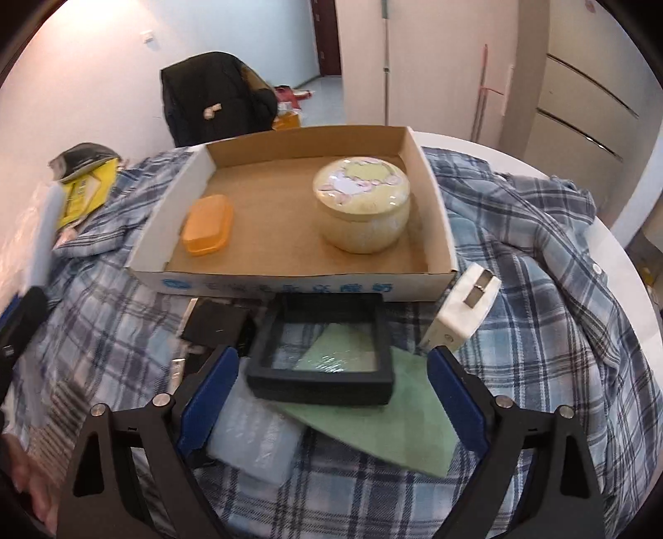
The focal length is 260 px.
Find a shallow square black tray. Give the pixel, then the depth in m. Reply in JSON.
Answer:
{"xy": [321, 352], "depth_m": 0.137}

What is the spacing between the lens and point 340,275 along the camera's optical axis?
0.465 ft

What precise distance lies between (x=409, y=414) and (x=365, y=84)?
5.020ft

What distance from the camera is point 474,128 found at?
3.035ft

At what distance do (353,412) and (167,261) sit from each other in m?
0.207

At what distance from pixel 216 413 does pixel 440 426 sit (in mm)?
103

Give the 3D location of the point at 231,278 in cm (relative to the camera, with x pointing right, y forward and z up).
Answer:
(-6.1, 15.0, -0.1)

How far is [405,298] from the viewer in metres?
0.161

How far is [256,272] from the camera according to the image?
192mm

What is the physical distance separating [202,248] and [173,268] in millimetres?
36

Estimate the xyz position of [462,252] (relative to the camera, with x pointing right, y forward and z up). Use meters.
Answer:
(0.109, 0.189, 0.020)

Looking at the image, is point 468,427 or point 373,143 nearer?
point 468,427

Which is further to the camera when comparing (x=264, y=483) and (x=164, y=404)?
(x=264, y=483)

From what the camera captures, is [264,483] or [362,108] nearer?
[264,483]

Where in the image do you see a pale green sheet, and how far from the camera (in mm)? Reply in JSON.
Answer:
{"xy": [393, 427], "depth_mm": 102}

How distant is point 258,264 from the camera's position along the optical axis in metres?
0.196

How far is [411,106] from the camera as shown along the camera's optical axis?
3.713ft

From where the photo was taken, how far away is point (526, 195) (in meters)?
0.207

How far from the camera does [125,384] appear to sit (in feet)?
0.467
